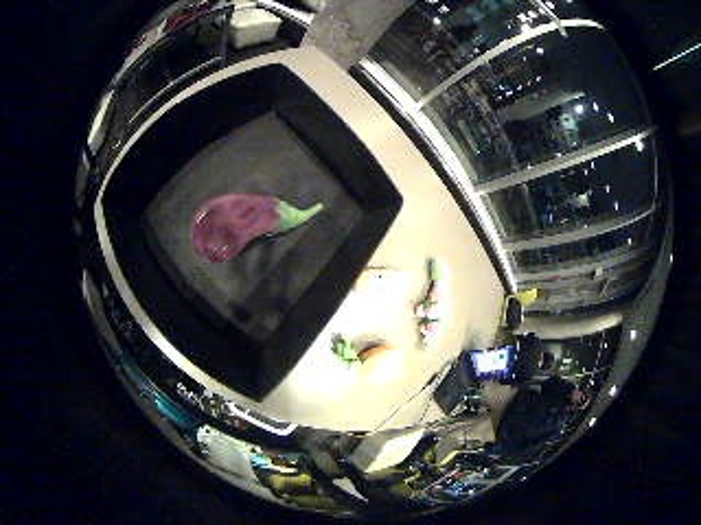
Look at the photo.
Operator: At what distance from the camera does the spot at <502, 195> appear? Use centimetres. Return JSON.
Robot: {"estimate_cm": 244.2}
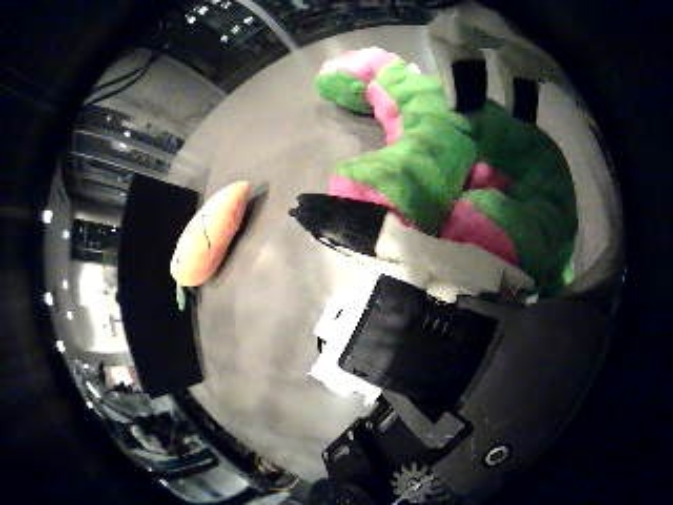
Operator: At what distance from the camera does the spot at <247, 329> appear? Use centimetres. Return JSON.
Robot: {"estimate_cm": 15.3}
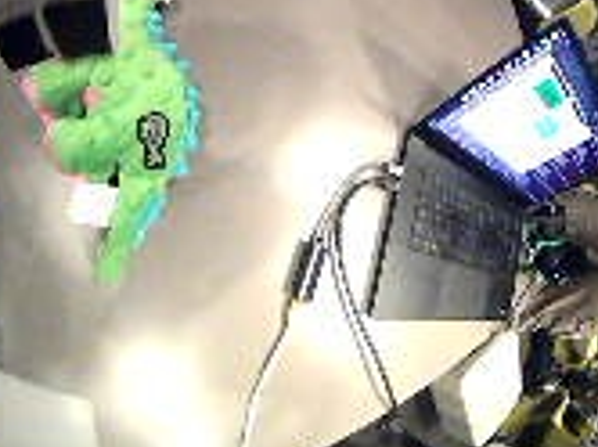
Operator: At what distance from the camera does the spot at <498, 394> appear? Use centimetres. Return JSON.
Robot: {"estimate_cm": 96.6}
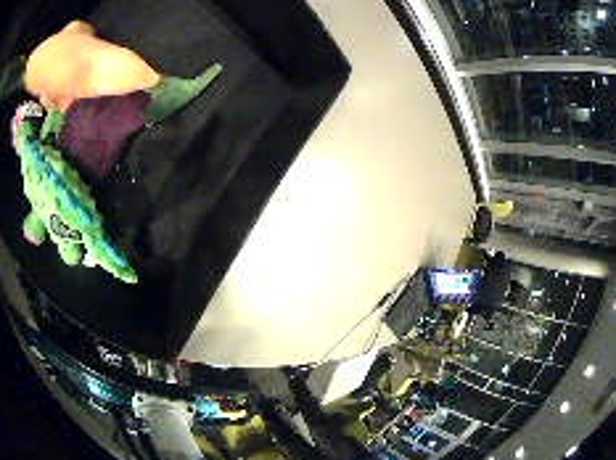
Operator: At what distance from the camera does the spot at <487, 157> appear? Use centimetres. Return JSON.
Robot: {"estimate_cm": 208.6}
